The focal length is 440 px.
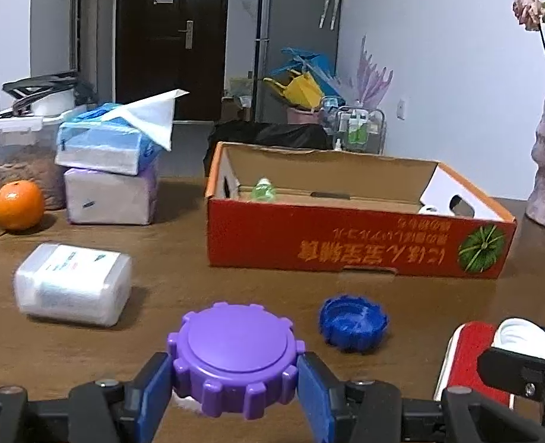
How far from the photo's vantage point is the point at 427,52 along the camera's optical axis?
1673 mm

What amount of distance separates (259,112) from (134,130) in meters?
2.801

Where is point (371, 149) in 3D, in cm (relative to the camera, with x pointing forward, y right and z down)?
(217.6, 50.0, -36.4)

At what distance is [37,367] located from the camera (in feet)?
0.891

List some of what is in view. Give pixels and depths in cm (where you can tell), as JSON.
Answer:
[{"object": "orange box", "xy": [357, 238], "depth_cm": 42.2}, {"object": "purple cap", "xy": [235, 360], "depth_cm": 14.6}, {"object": "red brush", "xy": [470, 363]}]

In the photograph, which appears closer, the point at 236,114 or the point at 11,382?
the point at 11,382

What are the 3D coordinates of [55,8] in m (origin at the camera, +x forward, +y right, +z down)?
(2.608, -1.487, -1.540)

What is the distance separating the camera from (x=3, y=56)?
7.337 feet

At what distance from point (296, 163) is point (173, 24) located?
170.51 inches

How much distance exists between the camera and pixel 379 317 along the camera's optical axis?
1.111ft

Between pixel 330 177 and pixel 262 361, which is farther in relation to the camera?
pixel 330 177

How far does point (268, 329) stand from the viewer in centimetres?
16.1

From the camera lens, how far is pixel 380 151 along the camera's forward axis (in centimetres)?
217.9

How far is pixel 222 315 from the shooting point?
165 mm

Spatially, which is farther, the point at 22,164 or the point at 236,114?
the point at 236,114

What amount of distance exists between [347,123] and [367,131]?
10.8 centimetres

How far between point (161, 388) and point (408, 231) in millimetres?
344

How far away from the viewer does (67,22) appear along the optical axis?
2904 mm
